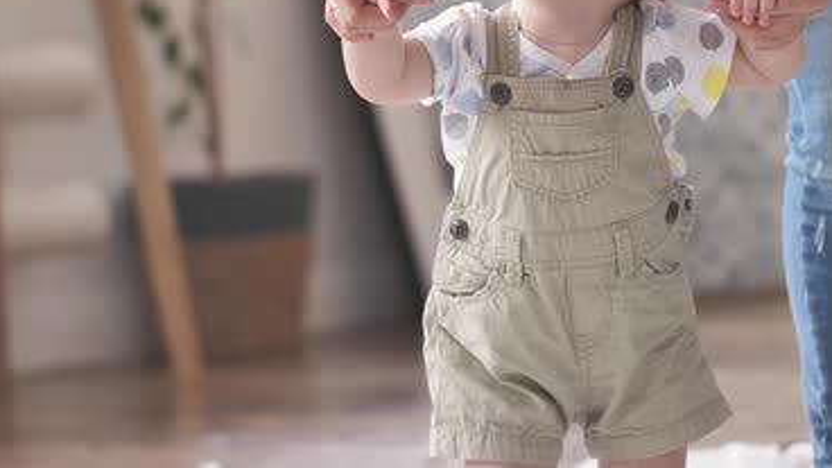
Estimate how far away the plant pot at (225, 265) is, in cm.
545.2
